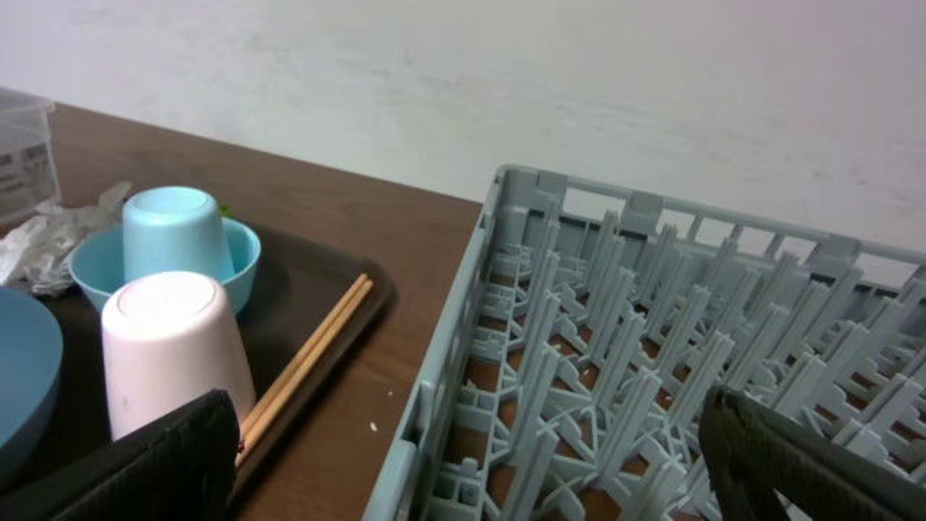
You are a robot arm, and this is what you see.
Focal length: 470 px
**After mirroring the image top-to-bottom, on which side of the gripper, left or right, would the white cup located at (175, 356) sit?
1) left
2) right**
1)

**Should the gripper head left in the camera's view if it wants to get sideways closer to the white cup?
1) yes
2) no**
1)

